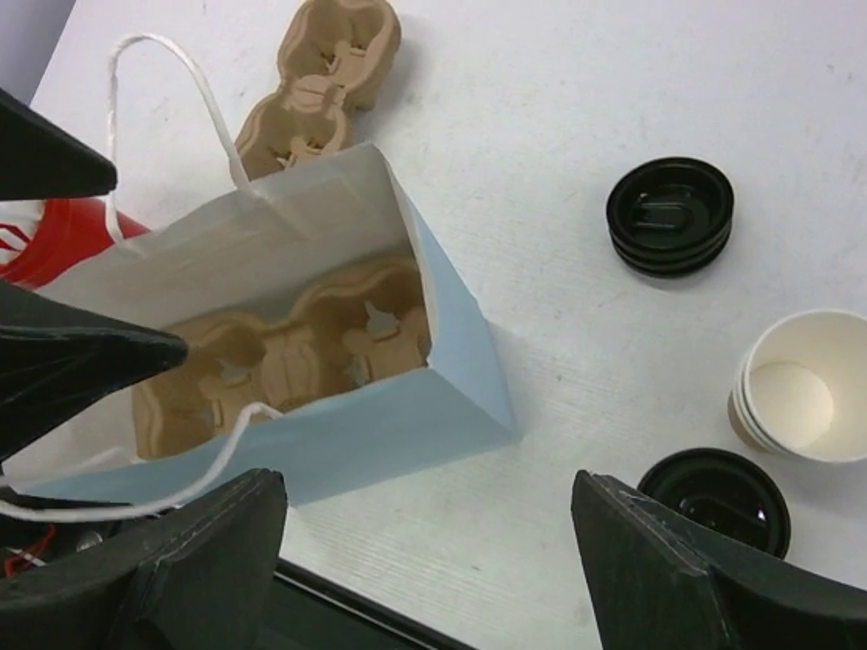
Input: Would you say the light blue paper bag near (244, 252) is less than 12 cm from the gripper's fingertips?
Output: no
Input: how far sideways is the unlidded cup near (827, 383) from the tool tip
Round it. Reply in plain English.
Output: In the left-right direction, the unlidded cup near (827, 383) is displaced from the claw by 27 cm right.
Input: Would the hand remain short of the unlidded cup near (827, 383) following a 38 cm forward move along its axis?
Output: no
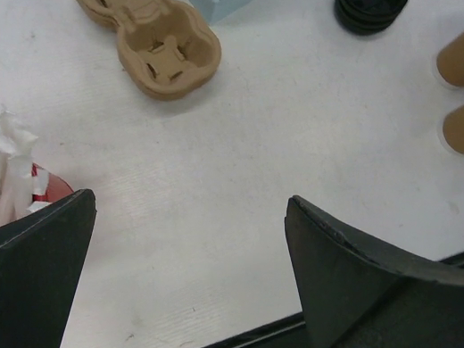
Input: how far sideways is the tan pulp cup tray near (168, 46) from the tool tip
Round it. Reply in plain English.
Output: In the left-right direction, the tan pulp cup tray near (168, 46) is displaced from the claw by 4 cm left.
Input: Would the hand remain short of the tan pulp cup tray near (168, 46) following a 70 cm forward move along its axis?
Output: no
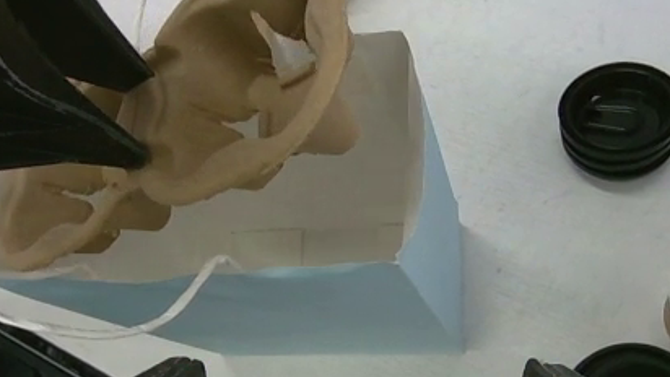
Input: Would the hand remain short of the light blue paper bag near (347, 244) following a 20 cm forward move along its axis?
Output: yes
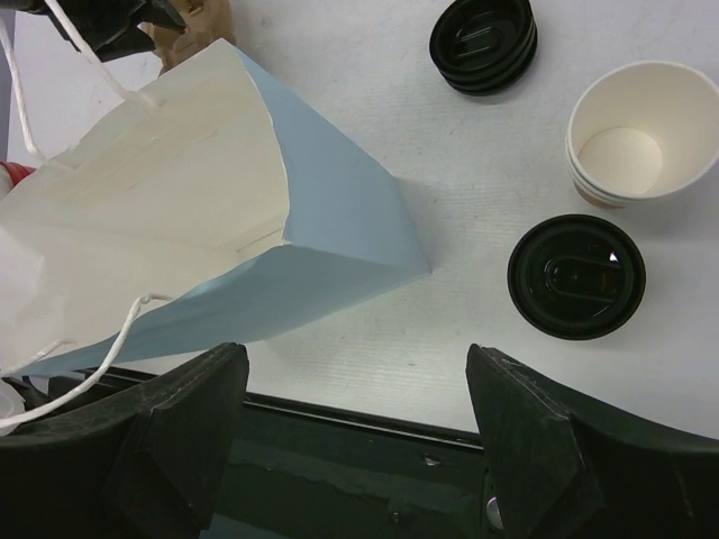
Input: Would the hand remain short of the bag near (220, 199) following a 12 cm forward move along its axis?
Output: yes
